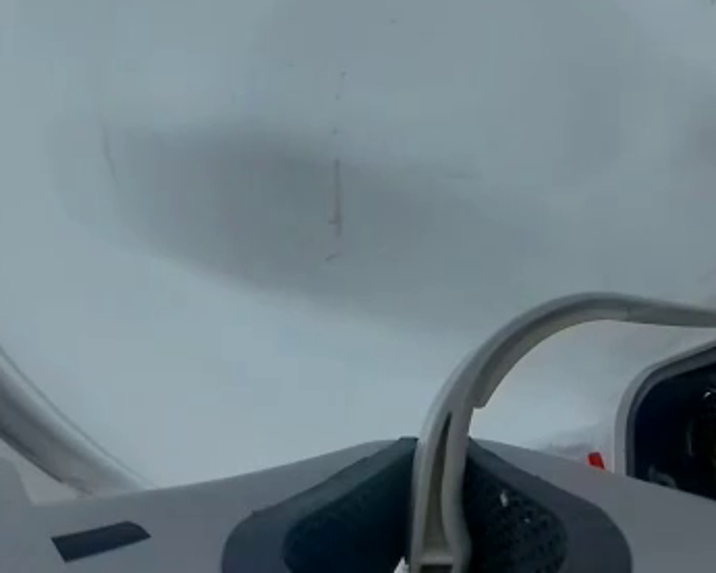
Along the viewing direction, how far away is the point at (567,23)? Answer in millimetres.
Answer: 180 mm
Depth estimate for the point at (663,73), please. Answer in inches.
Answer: 7 in
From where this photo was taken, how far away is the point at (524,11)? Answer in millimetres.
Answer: 183 mm
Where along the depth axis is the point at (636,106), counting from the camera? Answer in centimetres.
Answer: 21 cm
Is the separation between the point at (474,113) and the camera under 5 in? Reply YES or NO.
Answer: NO
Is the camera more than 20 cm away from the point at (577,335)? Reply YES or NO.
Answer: YES
